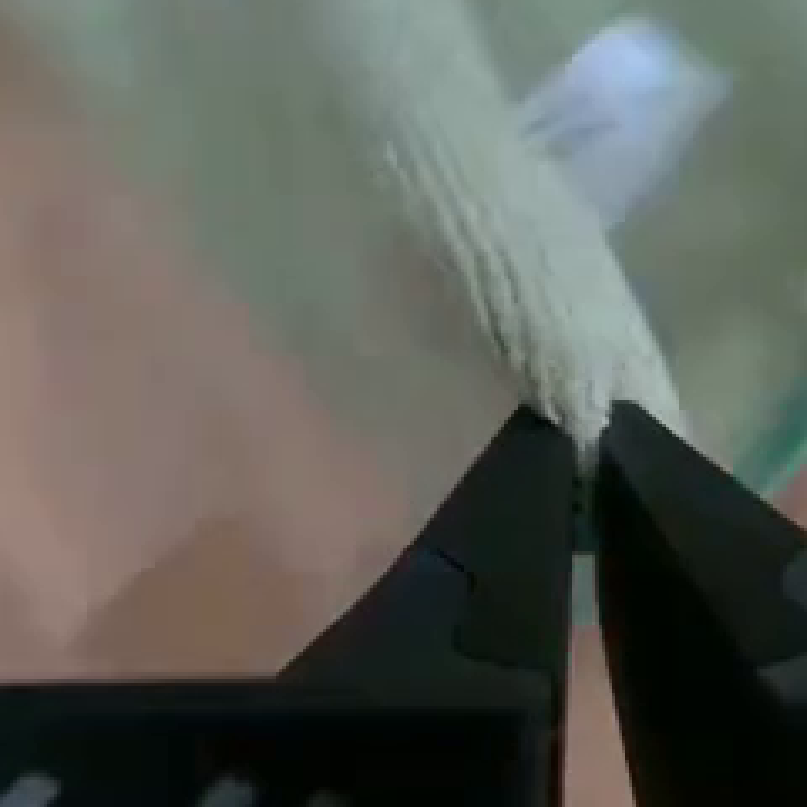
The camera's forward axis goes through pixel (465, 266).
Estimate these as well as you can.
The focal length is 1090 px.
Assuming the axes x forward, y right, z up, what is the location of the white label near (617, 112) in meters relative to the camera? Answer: 0.180, 0.022, 0.026
